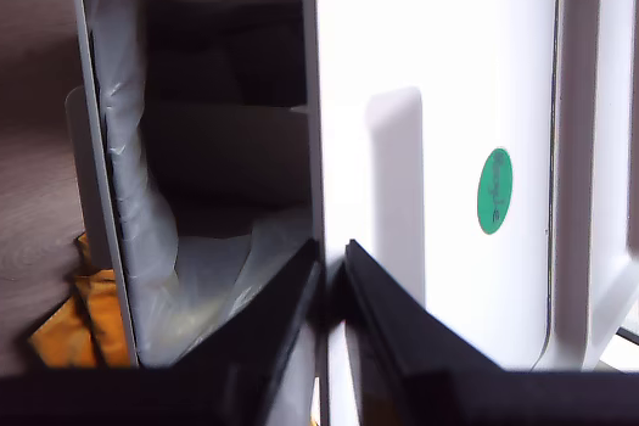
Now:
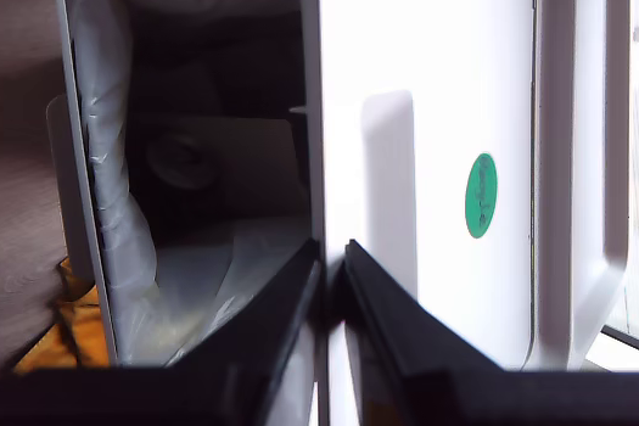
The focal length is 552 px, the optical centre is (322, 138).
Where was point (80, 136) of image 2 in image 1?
[98, 128]
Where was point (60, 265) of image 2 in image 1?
[78, 240]
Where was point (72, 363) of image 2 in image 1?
[86, 337]
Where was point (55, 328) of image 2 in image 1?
[71, 300]
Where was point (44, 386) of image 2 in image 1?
on the gripper
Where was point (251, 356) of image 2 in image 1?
on the gripper
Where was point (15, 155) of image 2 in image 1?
[38, 129]
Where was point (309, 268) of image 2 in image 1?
on the gripper
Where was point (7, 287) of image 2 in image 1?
[26, 259]
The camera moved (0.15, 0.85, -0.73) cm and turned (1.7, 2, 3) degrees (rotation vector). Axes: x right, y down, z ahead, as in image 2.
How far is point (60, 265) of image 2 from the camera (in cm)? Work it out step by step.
Same point in image 1: (78, 240)
Lens distortion: small
With the camera's turn undone = (78, 240) rotated by (-1.7, -2, -3) degrees = (59, 272)
Shift in y = 272 - 265 = 7 px, too small to triangulate
Depth by eye: about 89.6 cm
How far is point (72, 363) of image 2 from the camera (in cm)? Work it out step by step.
Same point in image 1: (86, 337)
Lens distortion: small
With the camera's turn undone = (86, 337) rotated by (-1.7, -2, -3) degrees = (71, 372)
Shift in y = 372 - 363 = 9 px, too small to triangulate
Depth by eye: about 89.5 cm
